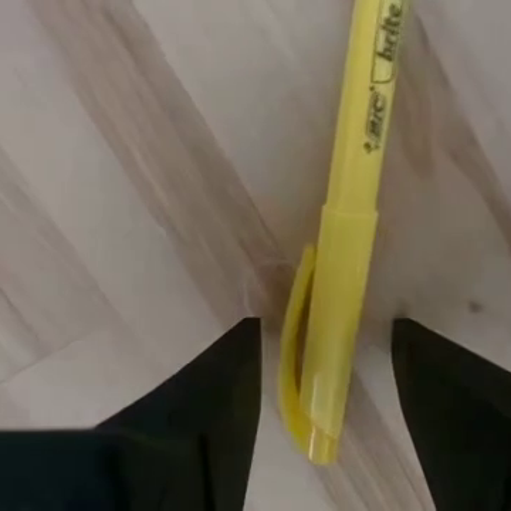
- The yellow pen at pixel (331, 276) is how far from the camera? Round it.
- 4 inches.
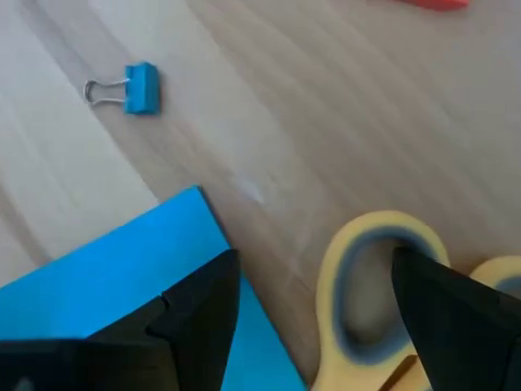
- The scissors at pixel (359, 367) is how far from the camera? Round it.
- 4 inches.
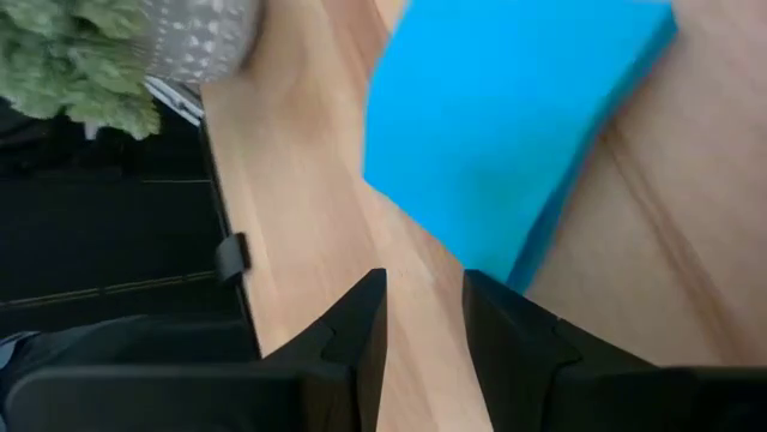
- The green spiky plant at pixel (70, 64) is how far from the camera? Round it.
- 7 inches.
